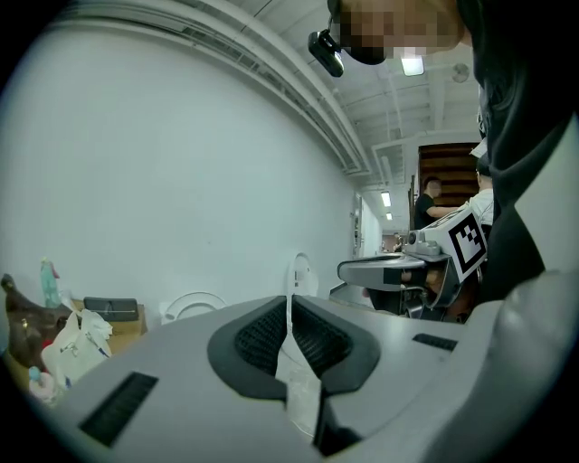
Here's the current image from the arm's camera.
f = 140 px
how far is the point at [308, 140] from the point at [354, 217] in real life 1.73 m
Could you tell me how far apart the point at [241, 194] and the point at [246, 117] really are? 0.79 m
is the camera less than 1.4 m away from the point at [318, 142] no
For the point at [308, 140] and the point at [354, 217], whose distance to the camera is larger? the point at [354, 217]
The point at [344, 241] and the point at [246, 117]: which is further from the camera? the point at [344, 241]
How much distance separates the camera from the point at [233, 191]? 0.98 m
